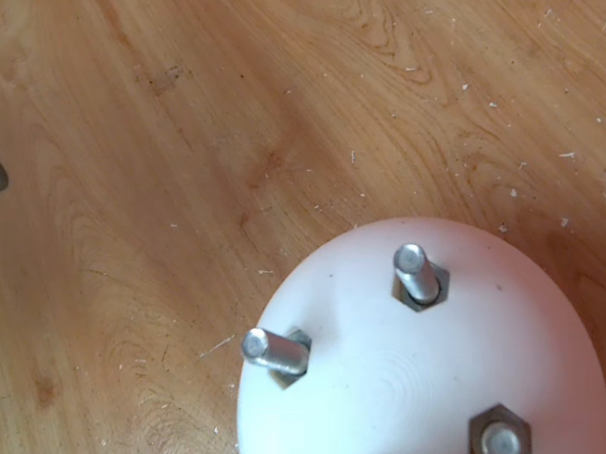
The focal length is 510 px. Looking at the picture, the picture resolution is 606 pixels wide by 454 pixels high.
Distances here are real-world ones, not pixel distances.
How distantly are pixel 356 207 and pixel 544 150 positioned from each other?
100mm

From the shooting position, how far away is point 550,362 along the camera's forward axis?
117 mm

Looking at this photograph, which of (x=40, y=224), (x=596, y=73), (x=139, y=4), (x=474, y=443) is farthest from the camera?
(x=139, y=4)

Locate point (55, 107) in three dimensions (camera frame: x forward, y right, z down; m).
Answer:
(0.371, -0.168, -0.077)

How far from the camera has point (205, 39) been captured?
0.34 m

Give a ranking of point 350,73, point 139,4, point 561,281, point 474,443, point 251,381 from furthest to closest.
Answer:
1. point 139,4
2. point 350,73
3. point 561,281
4. point 251,381
5. point 474,443

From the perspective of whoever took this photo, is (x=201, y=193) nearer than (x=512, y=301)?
No

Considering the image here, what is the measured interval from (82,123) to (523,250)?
0.29m

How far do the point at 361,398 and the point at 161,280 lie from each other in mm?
201

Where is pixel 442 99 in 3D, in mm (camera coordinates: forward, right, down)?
(269, 78, -65)

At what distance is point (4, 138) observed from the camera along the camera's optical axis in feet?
1.24

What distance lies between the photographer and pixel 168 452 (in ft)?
0.86

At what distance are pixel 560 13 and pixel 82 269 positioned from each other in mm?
305

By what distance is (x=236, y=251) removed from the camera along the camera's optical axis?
28.5cm

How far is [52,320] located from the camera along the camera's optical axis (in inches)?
12.34

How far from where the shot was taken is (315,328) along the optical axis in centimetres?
13.3

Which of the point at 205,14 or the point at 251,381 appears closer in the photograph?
the point at 251,381

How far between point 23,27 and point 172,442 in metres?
0.32

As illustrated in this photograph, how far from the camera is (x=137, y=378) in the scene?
282 mm

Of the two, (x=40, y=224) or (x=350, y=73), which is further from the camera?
(x=40, y=224)

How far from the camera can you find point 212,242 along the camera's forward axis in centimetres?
29.2

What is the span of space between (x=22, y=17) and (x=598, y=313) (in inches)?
17.47

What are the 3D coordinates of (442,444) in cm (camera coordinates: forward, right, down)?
(10.8, 3.1, 4.5)
